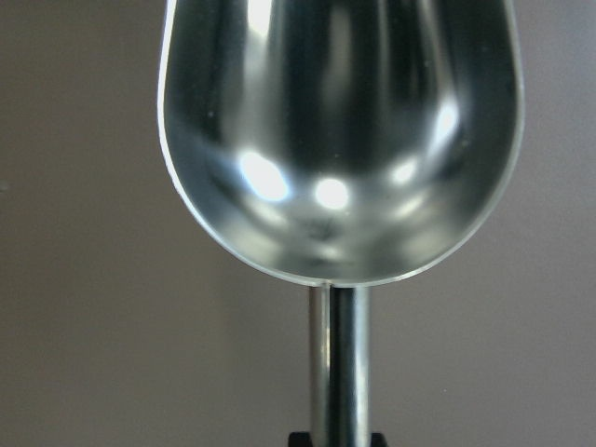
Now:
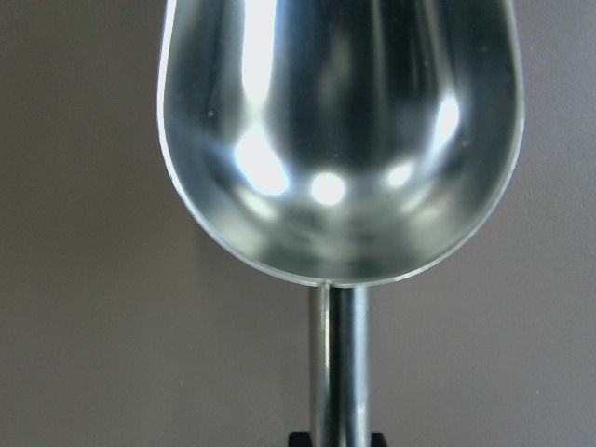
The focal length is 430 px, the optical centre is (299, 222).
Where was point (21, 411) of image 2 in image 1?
[28, 434]
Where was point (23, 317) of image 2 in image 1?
[30, 358]
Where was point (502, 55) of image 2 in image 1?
moved
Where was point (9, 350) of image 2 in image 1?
[19, 385]
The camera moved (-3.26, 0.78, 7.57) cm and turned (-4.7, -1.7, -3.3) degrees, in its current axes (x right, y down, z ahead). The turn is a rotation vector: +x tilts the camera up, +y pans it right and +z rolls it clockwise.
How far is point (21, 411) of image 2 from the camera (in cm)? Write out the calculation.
Same point in image 1: (28, 434)
Lens distortion: small
With the camera's turn undone = (28, 434) rotated by (4.7, 1.7, 3.3) degrees = (44, 374)
Parallax in y = 374 - 411 = -37 px
Pixels from centre = 374 - 222 = 152 px
Depth = (focal length * move down - pixels from centre * move ahead) / parallax = (430 * 0.78 - 152 * 7.57) / (-37) = (335.4 - 1150.64) / (-37) = -815.24 / (-37) = 22.0 cm
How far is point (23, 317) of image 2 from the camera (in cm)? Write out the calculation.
Same point in image 1: (30, 358)
Lens distortion: small
With the camera's turn undone = (30, 358) rotated by (4.7, 1.7, 3.3) degrees = (47, 303)
Parallax in x = 47 - 23 = 24 px
Pixels from centre = 47 - 299 = -252 px
Depth = (focal length * move right - pixels from centre * move ahead) / parallax = (430 * (-3.26) - (-252) * 7.57) / 24 = (-1401.8 - (-1907.64)) / 24 = 505.84 / 24 = 21.1 cm
